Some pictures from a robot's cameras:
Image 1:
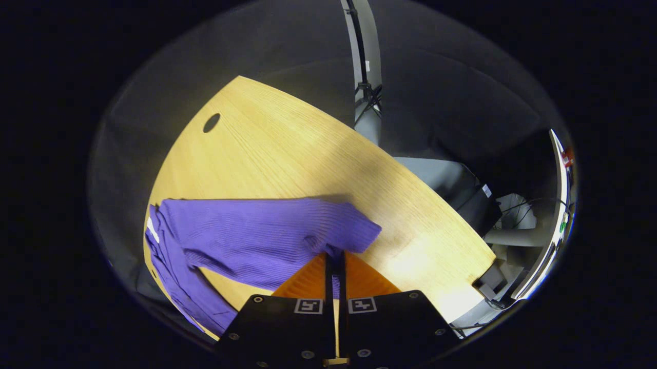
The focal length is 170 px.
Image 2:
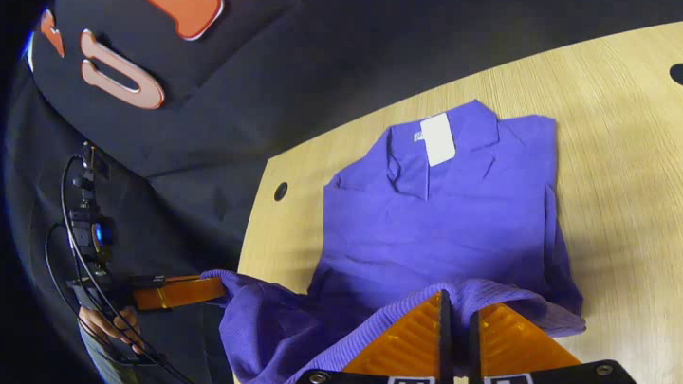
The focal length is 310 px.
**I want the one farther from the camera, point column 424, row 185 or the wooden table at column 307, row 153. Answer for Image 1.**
The wooden table at column 307, row 153

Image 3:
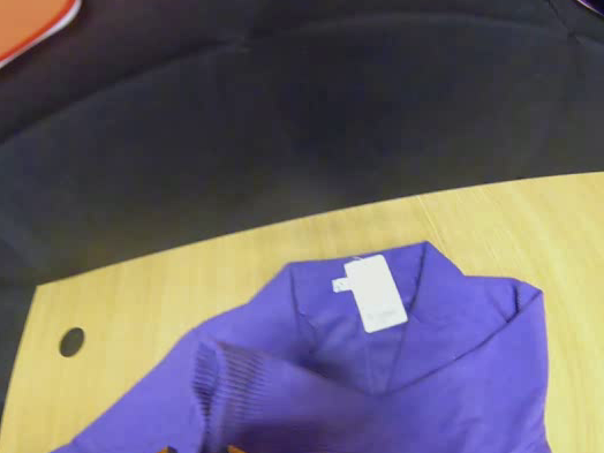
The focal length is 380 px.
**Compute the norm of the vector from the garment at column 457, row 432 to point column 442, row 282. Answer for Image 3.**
0.183 m

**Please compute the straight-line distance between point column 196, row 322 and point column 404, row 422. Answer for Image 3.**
0.284 m

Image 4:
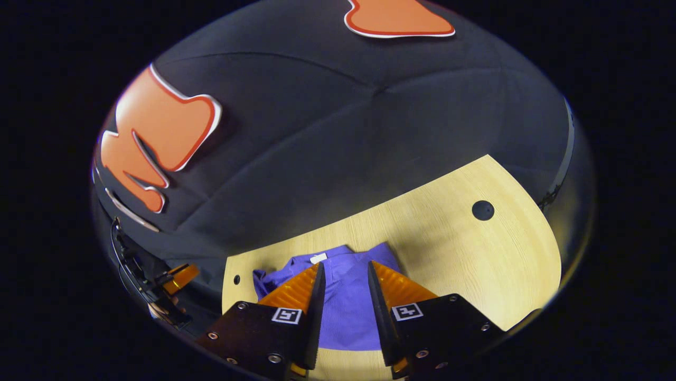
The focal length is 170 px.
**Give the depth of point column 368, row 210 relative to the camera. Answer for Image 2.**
0.477 m

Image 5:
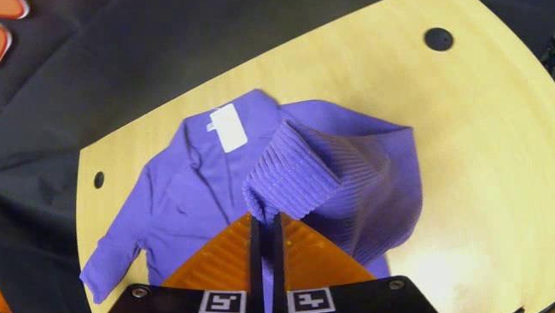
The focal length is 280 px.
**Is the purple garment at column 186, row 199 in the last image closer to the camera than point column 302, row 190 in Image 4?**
No

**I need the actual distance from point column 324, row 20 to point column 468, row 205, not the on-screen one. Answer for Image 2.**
0.350 m

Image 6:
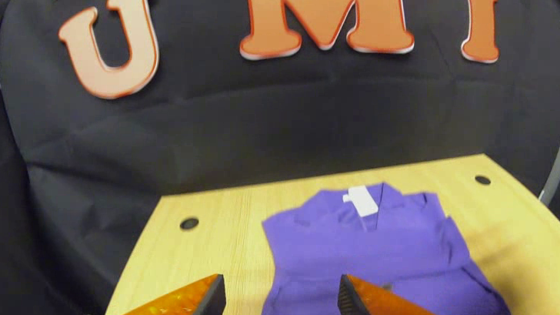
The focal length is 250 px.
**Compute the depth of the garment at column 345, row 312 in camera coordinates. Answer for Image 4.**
0.274 m

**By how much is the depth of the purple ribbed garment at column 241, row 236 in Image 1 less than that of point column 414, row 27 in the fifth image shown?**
0.218 m

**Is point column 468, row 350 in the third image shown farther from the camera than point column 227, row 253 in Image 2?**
No

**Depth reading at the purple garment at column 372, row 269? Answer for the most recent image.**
0.398 m

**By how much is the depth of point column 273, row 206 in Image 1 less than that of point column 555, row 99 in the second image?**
0.159 m

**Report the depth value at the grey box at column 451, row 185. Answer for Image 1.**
0.627 m

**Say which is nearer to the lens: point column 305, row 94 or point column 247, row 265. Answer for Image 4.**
Point column 305, row 94

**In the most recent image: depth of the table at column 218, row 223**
0.601 m

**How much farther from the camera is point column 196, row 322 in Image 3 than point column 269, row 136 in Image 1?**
0.223 m

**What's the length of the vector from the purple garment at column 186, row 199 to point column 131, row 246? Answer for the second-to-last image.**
0.199 m

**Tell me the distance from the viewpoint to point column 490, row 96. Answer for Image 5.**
0.310 m

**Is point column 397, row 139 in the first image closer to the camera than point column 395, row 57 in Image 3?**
No

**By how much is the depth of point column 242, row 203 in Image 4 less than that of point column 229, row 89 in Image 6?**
0.248 m

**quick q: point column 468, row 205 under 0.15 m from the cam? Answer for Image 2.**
No

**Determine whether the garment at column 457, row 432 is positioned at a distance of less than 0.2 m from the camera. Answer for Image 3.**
No

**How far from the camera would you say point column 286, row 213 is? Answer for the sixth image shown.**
0.599 m

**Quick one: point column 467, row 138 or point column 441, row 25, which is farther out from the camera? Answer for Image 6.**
Point column 467, row 138

